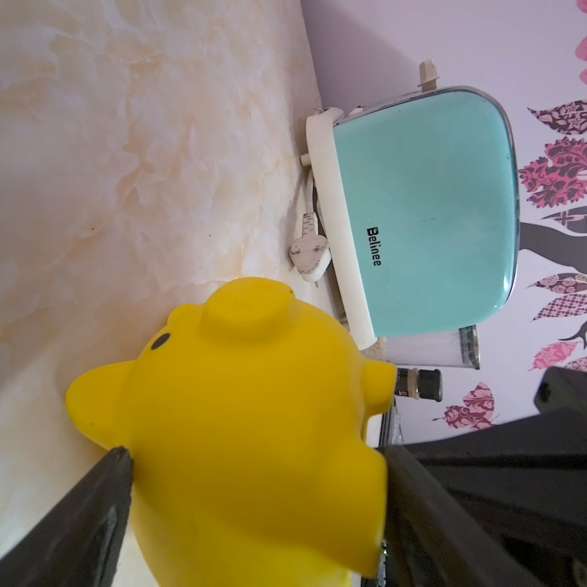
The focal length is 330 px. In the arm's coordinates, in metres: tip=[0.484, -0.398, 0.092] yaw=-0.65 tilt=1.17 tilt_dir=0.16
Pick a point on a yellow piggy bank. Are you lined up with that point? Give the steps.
Yellow piggy bank: at (240, 406)
Going straight down, the gripper lands at: (252, 466)
Error right in the image: about -0.007 m
Error up in the image: about 0.016 m
Image right, in the arm's axes = (cos(yaw), sin(yaw)) = (cos(-0.65), sin(-0.65)) = (0.796, -0.605)
Image up, in the arm's axes = (-sin(yaw), cos(yaw)) = (0.605, 0.796)
Move = error right * image right + error up * image up = -0.007 * (0.796, -0.605) + 0.016 * (0.605, 0.796) = (0.004, 0.017) m
New position = tip + move = (0.484, -0.398) + (0.004, 0.017) = (0.488, -0.381) m
Distance to move = sqrt(0.004^2 + 0.017^2) = 0.017 m
Lined up (within 0.02 m)? 0.017 < 0.02, so yes
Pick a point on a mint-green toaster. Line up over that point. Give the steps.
Mint-green toaster: at (413, 164)
Going straight down, the gripper lands at: (252, 466)
Error right in the image: about 0.249 m
Error up in the image: about 0.217 m
Image right, in the arm's axes = (cos(yaw), sin(yaw)) = (cos(-0.65), sin(-0.65)) = (0.796, -0.605)
Image up, in the arm's axes = (-sin(yaw), cos(yaw)) = (0.605, 0.796)
Move = error right * image right + error up * image up = 0.249 * (0.796, -0.605) + 0.217 * (0.605, 0.796) = (0.329, 0.022) m
New position = tip + move = (0.484, -0.398) + (0.329, 0.022) = (0.813, -0.376) m
Distance to move = sqrt(0.329^2 + 0.022^2) = 0.330 m
Lined up to begin with (within 0.02 m)? 0.330 >= 0.02, so no
